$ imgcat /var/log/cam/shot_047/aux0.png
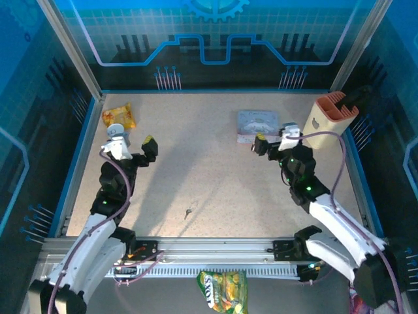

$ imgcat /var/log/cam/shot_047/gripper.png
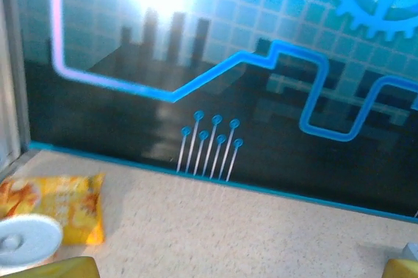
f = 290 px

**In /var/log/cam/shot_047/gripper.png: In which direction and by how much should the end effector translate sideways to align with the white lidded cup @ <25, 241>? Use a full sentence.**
The lateral offset of the white lidded cup @ <25, 241> from the gripper fingertips is 22.7 cm left.

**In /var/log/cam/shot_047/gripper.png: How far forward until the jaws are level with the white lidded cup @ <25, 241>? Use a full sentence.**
Looking down the gripper's axis, the fingertips are behind the white lidded cup @ <25, 241> by 16.1 cm.

